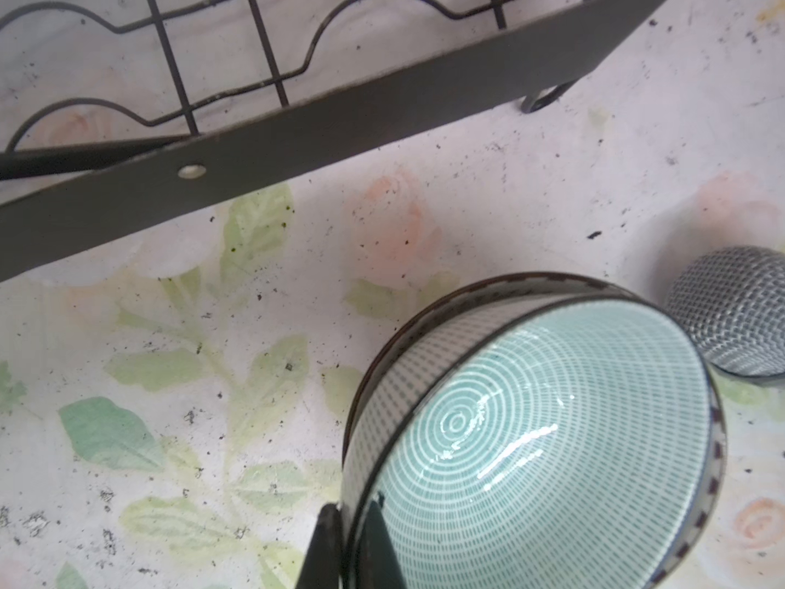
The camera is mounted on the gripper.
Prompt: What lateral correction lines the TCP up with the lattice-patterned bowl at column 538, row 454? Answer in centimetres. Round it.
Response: Around 7cm right.

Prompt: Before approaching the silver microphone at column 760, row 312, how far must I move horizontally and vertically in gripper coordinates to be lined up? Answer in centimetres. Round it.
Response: Move the gripper 15cm right and 3cm up.

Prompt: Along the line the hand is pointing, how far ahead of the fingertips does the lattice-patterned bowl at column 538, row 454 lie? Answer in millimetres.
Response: Still 34mm.

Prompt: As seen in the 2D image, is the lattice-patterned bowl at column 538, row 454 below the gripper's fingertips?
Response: No.

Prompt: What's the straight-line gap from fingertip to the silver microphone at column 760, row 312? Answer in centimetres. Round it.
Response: It's 16cm.

